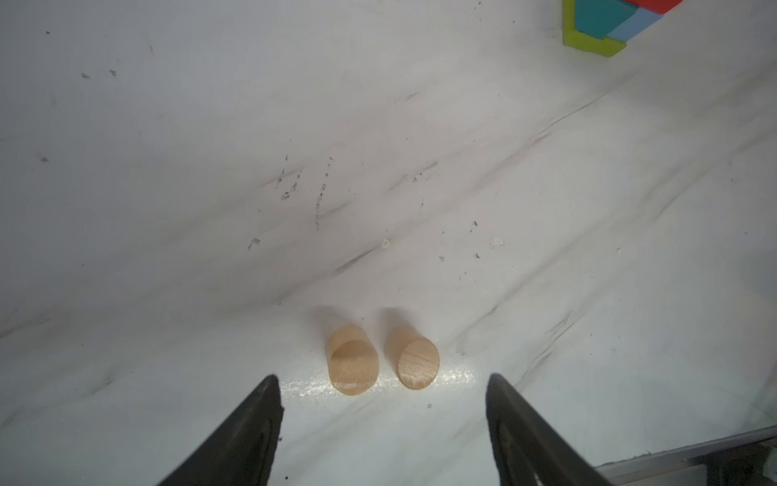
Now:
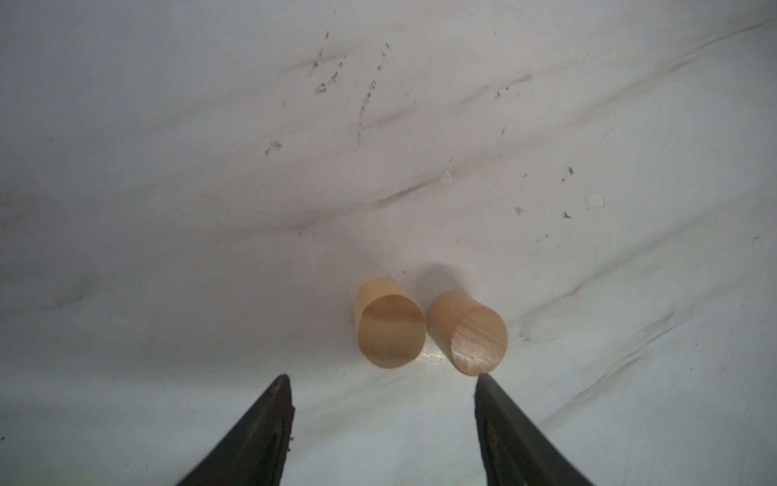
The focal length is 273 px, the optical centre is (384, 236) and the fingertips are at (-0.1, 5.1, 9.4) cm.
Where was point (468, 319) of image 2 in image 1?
[408, 347]
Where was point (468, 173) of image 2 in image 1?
[401, 238]
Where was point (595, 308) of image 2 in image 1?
[510, 320]
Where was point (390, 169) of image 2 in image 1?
[343, 244]
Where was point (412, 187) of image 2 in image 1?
[361, 254]
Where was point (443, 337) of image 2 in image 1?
[394, 364]
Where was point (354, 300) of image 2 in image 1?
[325, 347]
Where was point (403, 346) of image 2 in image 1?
[364, 377]
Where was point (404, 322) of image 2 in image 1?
[363, 358]
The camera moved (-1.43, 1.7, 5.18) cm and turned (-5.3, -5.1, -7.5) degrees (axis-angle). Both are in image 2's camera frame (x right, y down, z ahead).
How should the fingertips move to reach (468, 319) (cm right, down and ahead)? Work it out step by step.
In image 1: (408, 347)
Lens distortion: small
Without the rotation = (408, 347) rotated by (5.3, 5.1, 7.5) degrees = (419, 323)
Disparity in x = 419 - 468 = -49 px
Pixels from centre = 419 - 384 = 35 px
Depth = (focal length * move right - pixels from centre * move ahead) / disparity = (273 * (-1.43) - 35 * 5.18) / (-49) = (-390.39 - 181.3) / (-49) = -571.69 / (-49) = 11.7 cm
Right of the camera: about 3.6 cm
Down from the camera: about 3.3 cm
From the fingertips = (right, down, depth) - fingertips = (3.6, 3.3, 11.7) - (-0.1, 5.1, 9.4) = (3.7, -1.8, 2.3) cm
Between the fingers? no
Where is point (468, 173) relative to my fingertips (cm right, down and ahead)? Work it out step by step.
In image 1: (401, 238)
Lens distortion: small, but non-square pixels can throw off triangulation
Estimated depth: about 14.7 cm
Right of the camera: about 4.5 cm
Down from the camera: about -3.1 cm
From the fingertips = (right, down, depth) - fingertips = (4.5, -3.1, 14.7) - (-0.1, 5.1, 9.4) = (4.6, -8.2, 5.3) cm
Between the fingers? no
